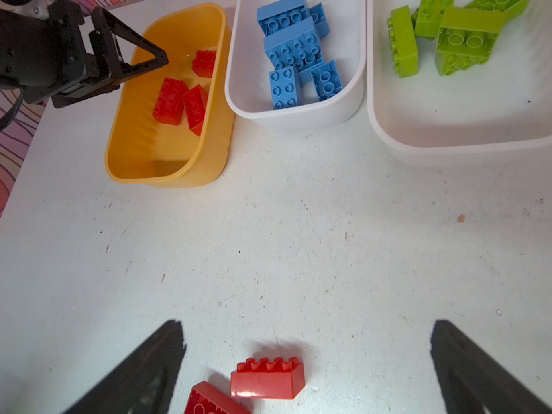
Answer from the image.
hand left of the yellow tub at (155, 154)?
[A] Yes [B] No
B
In the camera view, which horizontal direction from the gripper is the red lego at (261, 378) in?
[A] right [B] left
B
Alignment check: must the blue studded plastic brick at (283, 13) move left or right in the picture to be in line with the fixed gripper?
[A] right [B] left
A
